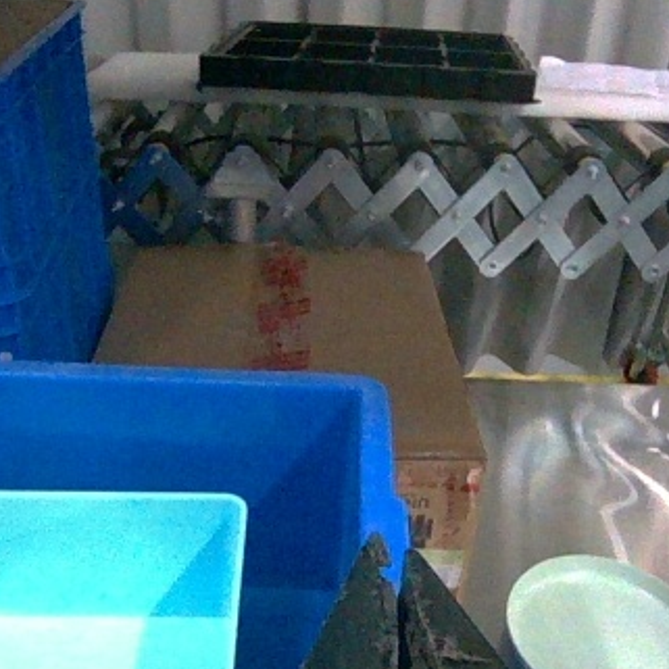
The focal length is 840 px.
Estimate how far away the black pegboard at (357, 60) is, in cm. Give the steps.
True size ≈ 47.3 cm
Edges: (205, 53), (532, 69)
Size in the image = √((532 - 205)² + (69 - 53)²) = 327 px
Depth = focal length · true size / size in the image = 840 · 47.3 / 327 = 121.5 cm
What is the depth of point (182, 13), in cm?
164.7
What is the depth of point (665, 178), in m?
1.11
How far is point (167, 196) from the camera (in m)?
1.15
